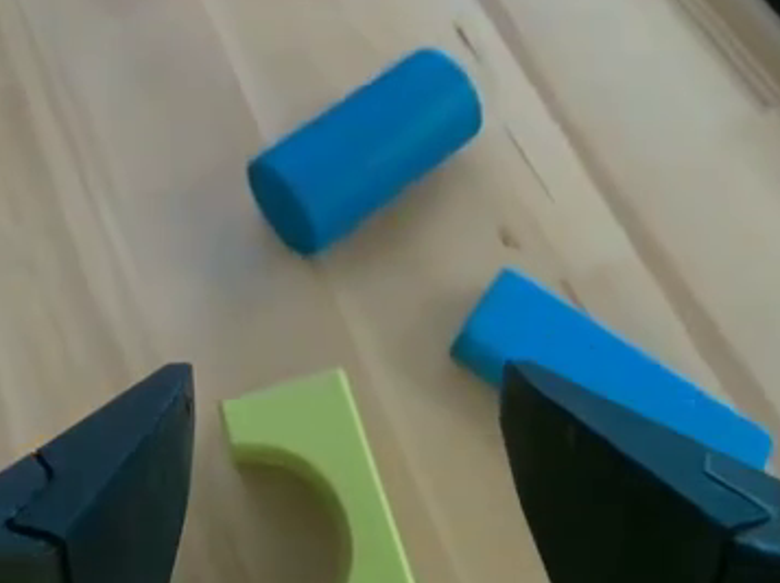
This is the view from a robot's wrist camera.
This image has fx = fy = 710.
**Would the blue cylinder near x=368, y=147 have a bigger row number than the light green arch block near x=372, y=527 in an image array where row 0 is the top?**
no

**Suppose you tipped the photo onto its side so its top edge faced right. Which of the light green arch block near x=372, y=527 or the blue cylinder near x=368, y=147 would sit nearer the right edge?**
the blue cylinder

